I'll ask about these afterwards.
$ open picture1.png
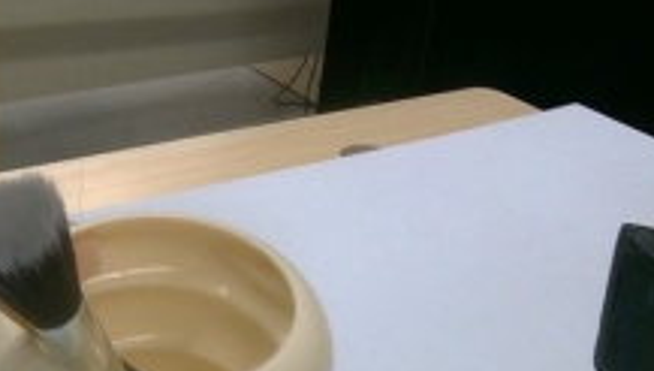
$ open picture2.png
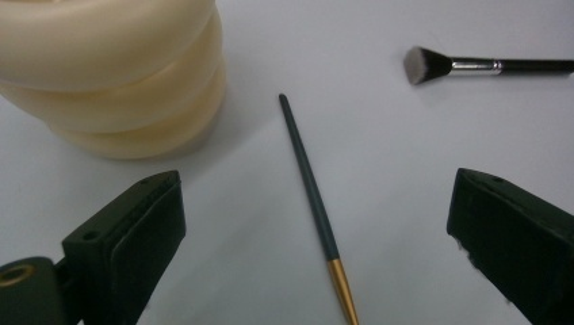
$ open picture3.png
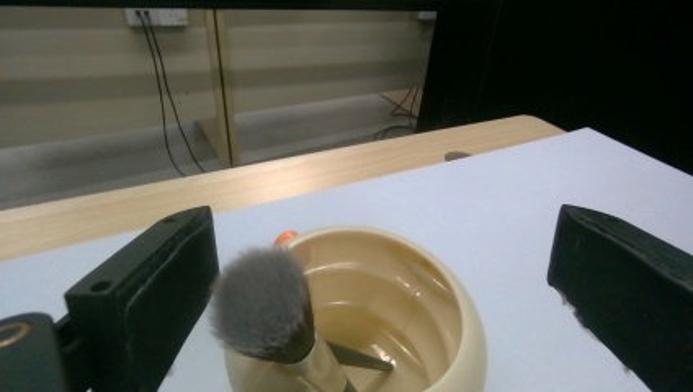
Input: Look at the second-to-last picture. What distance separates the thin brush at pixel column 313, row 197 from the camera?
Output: approx. 6.9 inches
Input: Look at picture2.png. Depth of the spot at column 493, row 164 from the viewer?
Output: approx. 8.1 inches
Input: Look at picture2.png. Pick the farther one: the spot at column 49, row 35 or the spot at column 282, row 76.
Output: the spot at column 282, row 76
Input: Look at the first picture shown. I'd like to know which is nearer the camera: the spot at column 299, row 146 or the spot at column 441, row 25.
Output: the spot at column 299, row 146
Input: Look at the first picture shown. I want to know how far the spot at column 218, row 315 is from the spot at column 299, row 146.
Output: approx. 12.8 inches
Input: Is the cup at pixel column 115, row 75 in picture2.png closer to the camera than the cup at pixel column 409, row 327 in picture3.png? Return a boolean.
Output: true
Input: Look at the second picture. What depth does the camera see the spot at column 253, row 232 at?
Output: approx. 6.5 inches
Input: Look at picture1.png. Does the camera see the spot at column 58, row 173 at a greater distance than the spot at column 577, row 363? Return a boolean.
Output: true
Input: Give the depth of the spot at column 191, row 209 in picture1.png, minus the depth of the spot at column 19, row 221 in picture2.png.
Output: 9.7 inches
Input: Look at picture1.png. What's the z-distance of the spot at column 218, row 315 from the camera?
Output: approx. 9.1 inches
